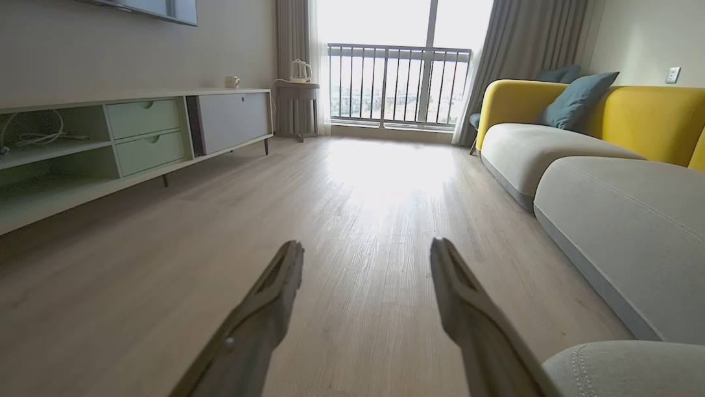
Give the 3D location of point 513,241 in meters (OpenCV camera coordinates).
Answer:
(0.665, 0.179, 1.297)

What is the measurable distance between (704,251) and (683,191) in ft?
1.15

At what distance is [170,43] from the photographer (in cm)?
196.8

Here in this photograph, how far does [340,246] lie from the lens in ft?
4.04

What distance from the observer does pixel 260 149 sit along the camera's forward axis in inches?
111.96

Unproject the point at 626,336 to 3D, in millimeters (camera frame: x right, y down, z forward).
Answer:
(714, 361, 793)

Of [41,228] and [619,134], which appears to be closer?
[41,228]

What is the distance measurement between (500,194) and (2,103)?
2159 millimetres

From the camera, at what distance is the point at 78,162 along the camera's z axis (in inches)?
52.38

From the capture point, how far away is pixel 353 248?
1.22 m

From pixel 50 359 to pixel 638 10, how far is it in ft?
11.21

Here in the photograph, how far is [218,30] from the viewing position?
240.6 centimetres

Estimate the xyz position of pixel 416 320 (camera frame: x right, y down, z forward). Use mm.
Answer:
(173, 329, 854)

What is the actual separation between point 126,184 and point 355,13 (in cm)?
294.7

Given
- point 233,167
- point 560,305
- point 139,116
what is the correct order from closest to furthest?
point 560,305, point 139,116, point 233,167

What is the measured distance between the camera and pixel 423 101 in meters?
3.54

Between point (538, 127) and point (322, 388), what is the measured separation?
201.3 cm

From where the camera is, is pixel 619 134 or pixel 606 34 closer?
pixel 619 134

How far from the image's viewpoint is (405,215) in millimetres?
1532

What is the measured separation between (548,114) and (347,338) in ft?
7.11

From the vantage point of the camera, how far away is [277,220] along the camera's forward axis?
1439mm

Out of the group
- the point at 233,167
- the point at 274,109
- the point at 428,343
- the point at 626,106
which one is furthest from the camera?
the point at 274,109

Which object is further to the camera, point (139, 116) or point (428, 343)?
point (139, 116)
